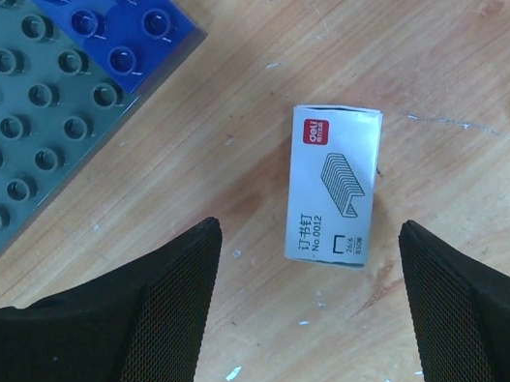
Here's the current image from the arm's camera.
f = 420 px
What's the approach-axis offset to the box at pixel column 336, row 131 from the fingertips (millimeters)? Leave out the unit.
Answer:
20
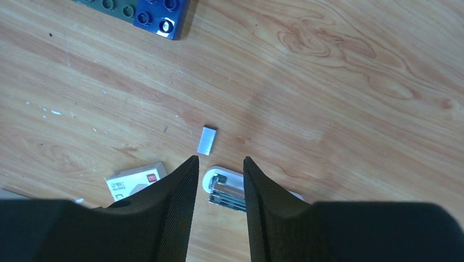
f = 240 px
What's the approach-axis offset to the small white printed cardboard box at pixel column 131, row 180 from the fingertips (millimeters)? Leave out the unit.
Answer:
26
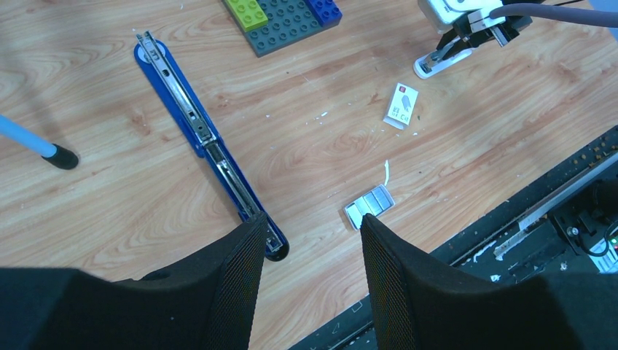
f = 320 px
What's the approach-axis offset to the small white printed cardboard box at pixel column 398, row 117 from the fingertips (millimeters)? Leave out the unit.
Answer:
234
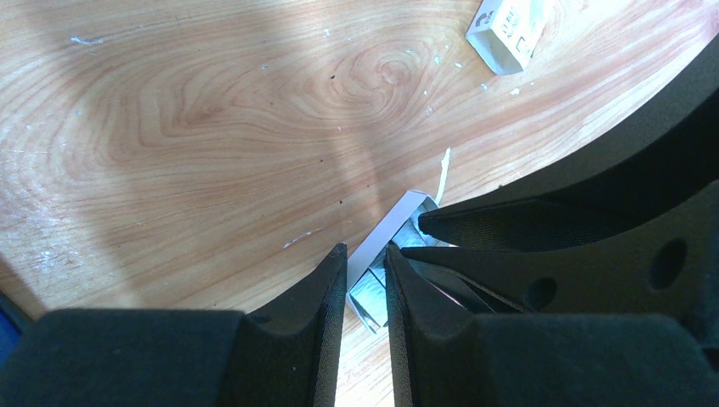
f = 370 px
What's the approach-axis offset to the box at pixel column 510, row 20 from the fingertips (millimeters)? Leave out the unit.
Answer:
91
